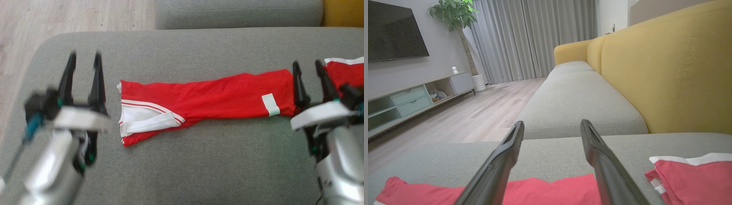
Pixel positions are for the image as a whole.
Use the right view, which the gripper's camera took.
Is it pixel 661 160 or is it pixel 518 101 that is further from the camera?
pixel 518 101

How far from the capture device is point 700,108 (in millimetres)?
391

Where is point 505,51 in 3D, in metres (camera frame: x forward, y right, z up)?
(3.539, -1.126, 1.576)

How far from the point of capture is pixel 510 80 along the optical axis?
12.603 ft

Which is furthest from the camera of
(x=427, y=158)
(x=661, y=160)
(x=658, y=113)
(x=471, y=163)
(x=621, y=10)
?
(x=621, y=10)

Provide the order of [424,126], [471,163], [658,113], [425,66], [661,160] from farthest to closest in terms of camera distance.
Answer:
1. [425,66]
2. [424,126]
3. [658,113]
4. [471,163]
5. [661,160]

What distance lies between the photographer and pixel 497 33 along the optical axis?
337.8 cm

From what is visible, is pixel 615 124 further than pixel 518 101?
No

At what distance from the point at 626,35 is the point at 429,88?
2849 mm

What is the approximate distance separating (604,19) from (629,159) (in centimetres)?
276.6

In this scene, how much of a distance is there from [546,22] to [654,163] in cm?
366.9

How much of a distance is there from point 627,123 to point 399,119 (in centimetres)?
237.3

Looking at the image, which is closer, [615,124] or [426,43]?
[615,124]

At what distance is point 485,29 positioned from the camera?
3.376 metres

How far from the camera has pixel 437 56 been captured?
2.485 metres

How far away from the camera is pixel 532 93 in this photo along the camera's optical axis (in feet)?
7.756

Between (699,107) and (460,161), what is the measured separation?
2.265 feet

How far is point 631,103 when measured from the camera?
686 mm

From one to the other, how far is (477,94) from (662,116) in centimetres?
321.3

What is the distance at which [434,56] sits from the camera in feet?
7.983

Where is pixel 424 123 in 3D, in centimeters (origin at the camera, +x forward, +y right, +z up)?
(189.8, -175.5, -12.5)

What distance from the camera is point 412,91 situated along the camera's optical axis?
1763 millimetres

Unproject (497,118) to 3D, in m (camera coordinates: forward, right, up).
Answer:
(1.613, -0.613, -0.054)
